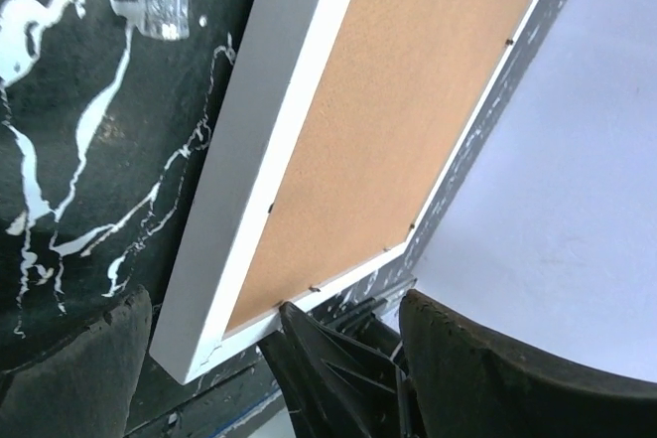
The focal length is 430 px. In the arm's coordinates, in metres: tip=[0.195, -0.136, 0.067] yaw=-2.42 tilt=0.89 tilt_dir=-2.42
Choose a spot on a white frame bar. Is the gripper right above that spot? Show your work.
White frame bar: at (292, 30)
Where the gripper would land: (168, 216)
Offset right in the image ≈ 0.047 m
Offset up in the image ≈ 0.064 m
Image right, in the arm's axes = (cos(yaw), sin(yaw)) = (cos(-2.42), sin(-2.42)) = (-0.751, -0.661)
Image up, in the arm's axes = (-sin(yaw), cos(yaw)) = (0.661, -0.751)
Move = offset right · image right + offset up · image up = 0.047 · (-0.751, -0.661) + 0.064 · (0.661, -0.751) = (0.007, -0.079) m
Goal = tip + move = (0.195, -0.136) + (0.007, -0.079) = (0.202, -0.215) m
Distance to move = √(0.007² + (-0.079)²) = 0.079 m
Lined up (within 0.02 m)? 0.079 ≥ 0.02, so no
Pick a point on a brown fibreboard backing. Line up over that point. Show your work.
Brown fibreboard backing: at (418, 50)
Where the gripper would land: (168, 216)
Offset right in the image ≈ 0.168 m
Offset up in the image ≈ 0.009 m
Image right, in the arm's axes = (cos(yaw), sin(yaw)) = (cos(-2.42), sin(-2.42)) = (-0.751, -0.661)
Image up, in the arm's axes = (-sin(yaw), cos(yaw)) = (0.661, -0.751)
Move = offset right · image right + offset up · image up = 0.168 · (-0.751, -0.661) + 0.009 · (0.661, -0.751) = (-0.120, -0.118) m
Goal = tip + move = (0.195, -0.136) + (-0.120, -0.118) = (0.075, -0.254) m
Distance to move = √((-0.120)² + (-0.118)²) = 0.168 m
Lined up before the move (within 0.02 m)? 0.168 ≥ 0.02, so no
